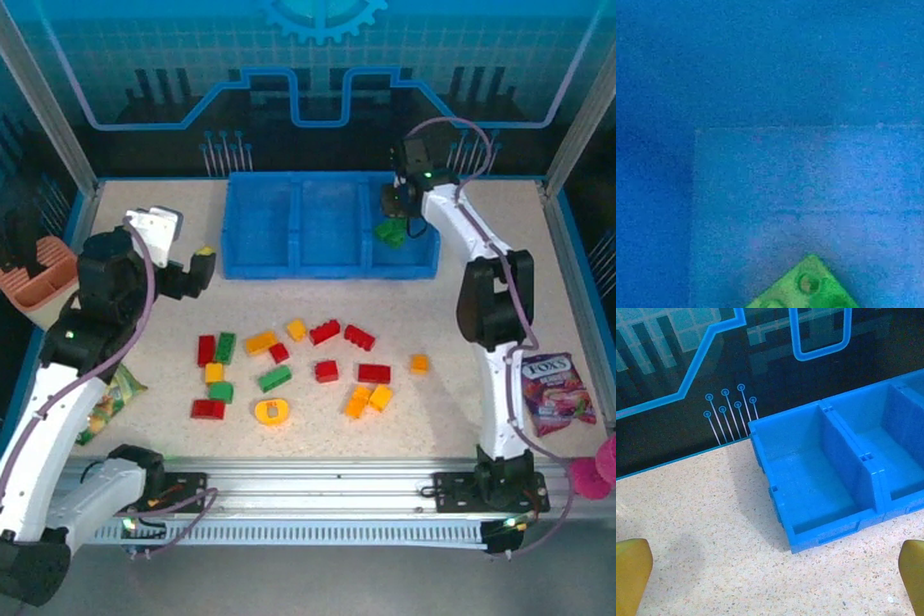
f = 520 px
Prompt: The spot at pixel x=762, y=173 is how far from the camera? (Unit: cm) Answer in JSON.
Response: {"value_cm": 20.0}

Prompt: How far from the camera would you say the spot at pixel x=707, y=50 is? (Unit: cm) Answer in JSON.
Response: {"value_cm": 14.5}

Prompt: How far from the camera would you say the spot at pixel x=796, y=112 is? (Unit: cm) Answer in JSON.
Response: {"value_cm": 18.8}

Prompt: Tell me how far into the scene the spot at pixel x=712, y=128 sits, measured from the camera. (Unit: cm) Answer in JSON.
Response: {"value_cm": 20.4}

Prompt: Let me know whether the spot at pixel x=875, y=185 is farther from the camera than 10 centimeters. Answer in JSON.
Response: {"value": true}

Prompt: Judge whether the spot at pixel x=658, y=13 lies more than 20 centimeters away from the camera. Answer in JSON.
Response: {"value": false}

Prompt: what depth is the spot at pixel x=852, y=183 at
(Unit: cm) Answer in JSON.
Response: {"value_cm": 19.5}

Prompt: Could you tell me how far apart the spot at pixel x=658, y=13 and the spot at pixel x=875, y=185 really are? (Unit: cm) Answer in JSON.
Response: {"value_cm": 10.3}

